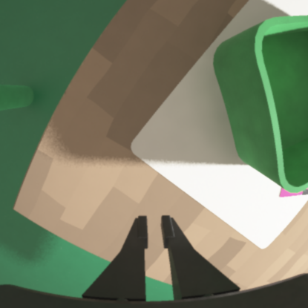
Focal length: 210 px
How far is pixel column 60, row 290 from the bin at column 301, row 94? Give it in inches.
It's about 59.2 in.

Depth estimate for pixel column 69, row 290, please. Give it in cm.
About 105.6 cm.

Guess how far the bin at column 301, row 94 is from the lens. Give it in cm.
20.8 cm, roughly.

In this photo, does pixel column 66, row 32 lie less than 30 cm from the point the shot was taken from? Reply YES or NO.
NO

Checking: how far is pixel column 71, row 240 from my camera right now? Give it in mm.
Roughly 229 mm from the viewpoint.

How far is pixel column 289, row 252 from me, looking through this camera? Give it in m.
About 0.287 m.

